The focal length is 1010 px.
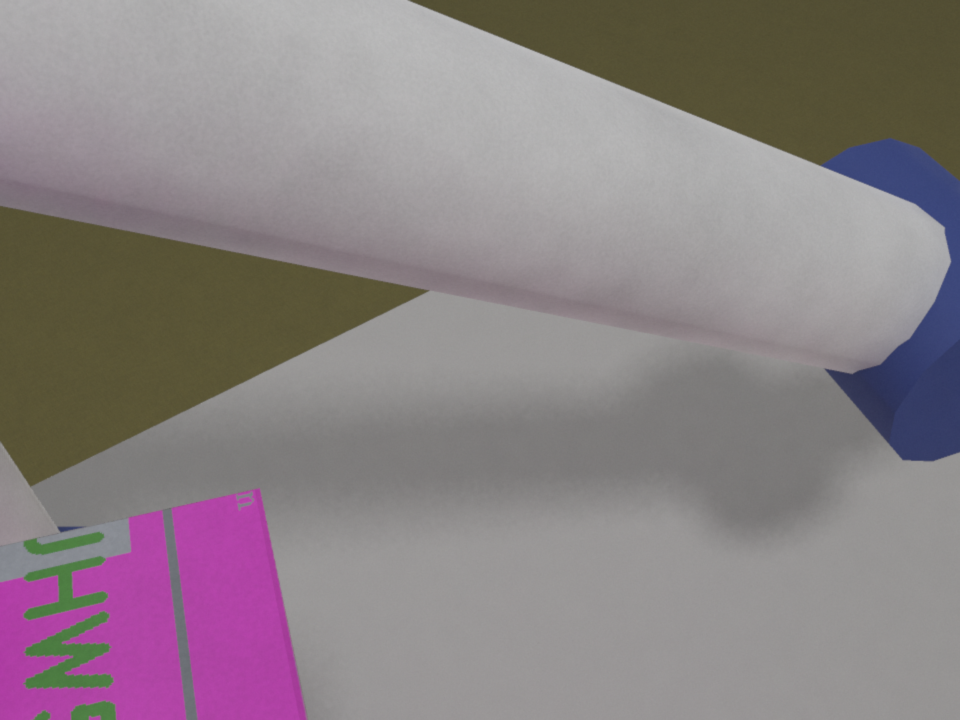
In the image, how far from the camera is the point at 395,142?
0.602 ft

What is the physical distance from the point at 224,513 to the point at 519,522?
0.372 m

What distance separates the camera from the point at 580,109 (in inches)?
8.41

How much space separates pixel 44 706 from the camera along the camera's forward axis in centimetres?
12.7

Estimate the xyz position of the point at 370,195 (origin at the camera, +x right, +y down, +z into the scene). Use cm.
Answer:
(-2.0, -3.0, 18.6)

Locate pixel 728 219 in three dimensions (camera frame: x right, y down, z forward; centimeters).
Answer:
(5.9, -3.3, 24.0)

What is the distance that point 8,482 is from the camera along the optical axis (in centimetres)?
23.1

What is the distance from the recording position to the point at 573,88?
21.5cm

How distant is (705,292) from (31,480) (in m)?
1.475

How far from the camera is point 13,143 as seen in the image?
0.505 feet

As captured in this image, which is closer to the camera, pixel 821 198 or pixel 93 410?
pixel 821 198

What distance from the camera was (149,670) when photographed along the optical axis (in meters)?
0.131

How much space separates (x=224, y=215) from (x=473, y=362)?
41.3 cm

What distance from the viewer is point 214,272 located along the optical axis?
1.856m

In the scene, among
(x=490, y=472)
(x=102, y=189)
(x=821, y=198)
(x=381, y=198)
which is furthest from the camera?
(x=490, y=472)

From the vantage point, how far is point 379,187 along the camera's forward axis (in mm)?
186

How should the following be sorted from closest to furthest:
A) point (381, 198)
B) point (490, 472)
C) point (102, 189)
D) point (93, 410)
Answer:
point (102, 189) < point (381, 198) < point (490, 472) < point (93, 410)

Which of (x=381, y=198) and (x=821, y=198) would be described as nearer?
(x=381, y=198)

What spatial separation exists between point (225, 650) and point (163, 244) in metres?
1.879

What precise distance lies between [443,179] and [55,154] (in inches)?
2.70

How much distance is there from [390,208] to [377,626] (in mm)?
318

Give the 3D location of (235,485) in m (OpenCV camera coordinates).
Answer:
(-0.126, 0.065, 0.522)
